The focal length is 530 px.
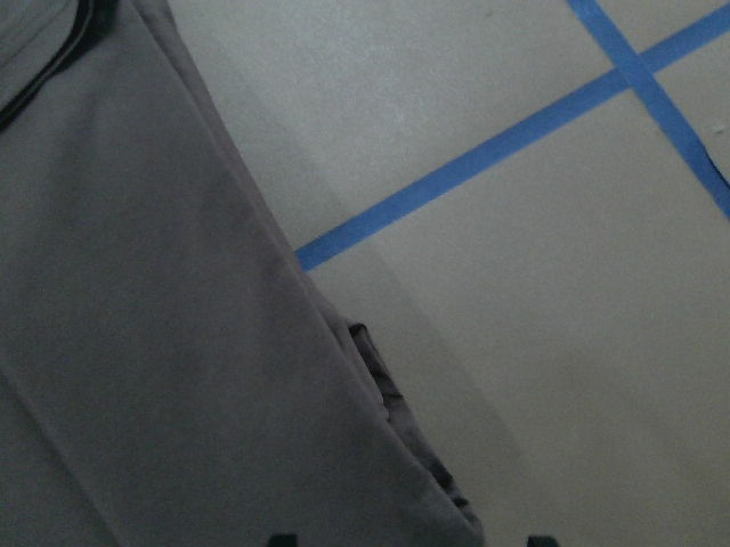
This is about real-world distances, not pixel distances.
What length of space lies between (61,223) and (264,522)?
14.3 cm

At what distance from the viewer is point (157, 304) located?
20.8 centimetres

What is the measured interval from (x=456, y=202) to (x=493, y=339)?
2.13 inches

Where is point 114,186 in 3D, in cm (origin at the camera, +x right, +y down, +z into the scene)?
(-10.3, -3.5, 21.7)

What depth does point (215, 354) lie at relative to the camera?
0.203 metres

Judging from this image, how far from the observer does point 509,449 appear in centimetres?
18.6

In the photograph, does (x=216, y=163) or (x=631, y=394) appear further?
(x=216, y=163)

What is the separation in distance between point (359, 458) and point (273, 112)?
14.2 centimetres

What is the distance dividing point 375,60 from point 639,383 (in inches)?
6.33

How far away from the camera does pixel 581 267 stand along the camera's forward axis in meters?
0.195

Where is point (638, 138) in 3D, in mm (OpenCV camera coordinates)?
(104, -51, 202)

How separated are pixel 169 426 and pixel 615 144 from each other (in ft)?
0.662

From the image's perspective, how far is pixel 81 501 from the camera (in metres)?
0.197

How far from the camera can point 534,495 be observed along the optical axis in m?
0.183

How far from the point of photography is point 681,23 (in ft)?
0.685

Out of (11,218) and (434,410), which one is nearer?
(434,410)

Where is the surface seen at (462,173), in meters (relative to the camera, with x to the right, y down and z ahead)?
(0.038, -0.038, 0.207)

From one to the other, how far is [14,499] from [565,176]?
0.244 m

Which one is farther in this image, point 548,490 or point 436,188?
point 436,188

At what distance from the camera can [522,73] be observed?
212 millimetres

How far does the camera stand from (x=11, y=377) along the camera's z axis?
8.07 inches
